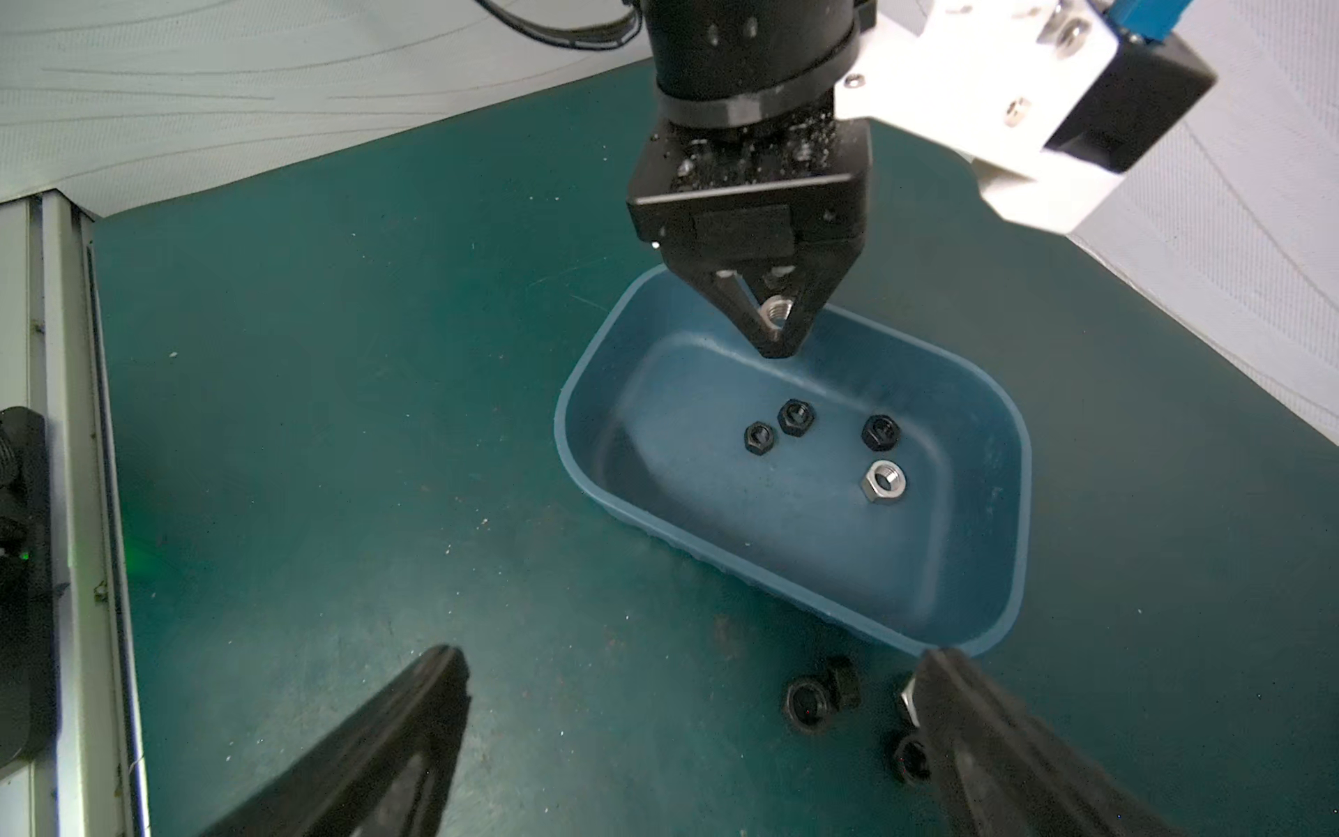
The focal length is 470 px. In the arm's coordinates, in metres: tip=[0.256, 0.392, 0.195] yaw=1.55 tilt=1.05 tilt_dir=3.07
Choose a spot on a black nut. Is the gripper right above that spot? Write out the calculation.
Black nut: pixel (797, 411)
Spot straight below the gripper: (654, 715)
Error right in the picture ≈ 0.093 m
Error up in the picture ≈ 0.172 m
Picture right, in the arm's axes = (cos(yaw), sin(yaw)) = (cos(1.55), sin(1.55)) = (0.021, 1.000)
Picture up, in the arm's axes = (-sin(yaw), cos(yaw)) = (-1.000, 0.021)
Move = error right · picture right + error up · picture up = 0.093 · (0.021, 1.000) + 0.172 · (-1.000, 0.021) = (-0.170, 0.097) m
Target = tip + move = (0.256, 0.392) + (-0.170, 0.097) = (0.086, 0.489) m
Length of the move = √((-0.170)² + 0.097²) = 0.196 m
Lined up (within 0.02 m)? 0.196 ≥ 0.02, so no
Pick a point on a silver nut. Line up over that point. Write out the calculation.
Silver nut: pixel (886, 480)
Spot straight below the gripper: (654, 715)
Error right in the picture ≈ 0.150 m
Error up in the picture ≈ 0.127 m
Picture right, in the arm's axes = (cos(yaw), sin(yaw)) = (cos(1.55), sin(1.55)) = (0.021, 1.000)
Picture up, in the arm's axes = (-sin(yaw), cos(yaw)) = (-1.000, 0.021)
Move = error right · picture right + error up · picture up = 0.150 · (0.021, 1.000) + 0.127 · (-1.000, 0.021) = (-0.124, 0.153) m
Target = tip + move = (0.256, 0.392) + (-0.124, 0.153) = (0.132, 0.545) m
Length of the move = √((-0.124)² + 0.153²) = 0.197 m
Lined up before moving (within 0.02 m)? 0.197 ≥ 0.02, so no
